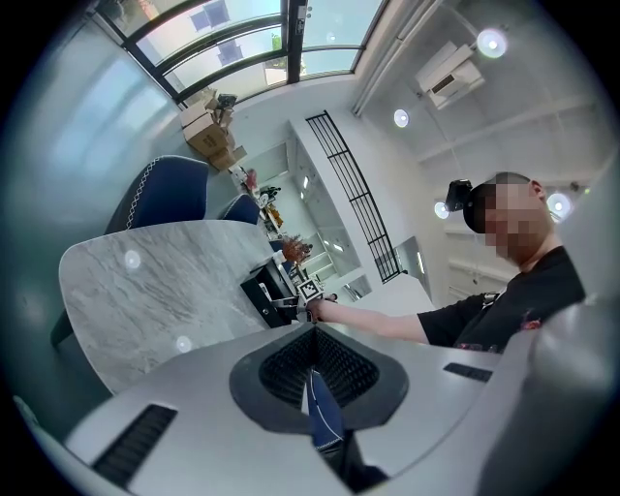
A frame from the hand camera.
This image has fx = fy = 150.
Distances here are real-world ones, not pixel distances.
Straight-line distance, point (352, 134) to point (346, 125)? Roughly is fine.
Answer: about 1 foot
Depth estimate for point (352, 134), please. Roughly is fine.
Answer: about 12 feet
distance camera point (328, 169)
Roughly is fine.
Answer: about 13 feet
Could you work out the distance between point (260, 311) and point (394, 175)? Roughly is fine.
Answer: about 17 feet
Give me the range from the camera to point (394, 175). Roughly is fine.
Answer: about 13 feet
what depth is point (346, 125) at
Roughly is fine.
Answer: about 12 feet
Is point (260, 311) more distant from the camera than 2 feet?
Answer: no
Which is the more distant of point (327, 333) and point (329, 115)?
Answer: point (329, 115)
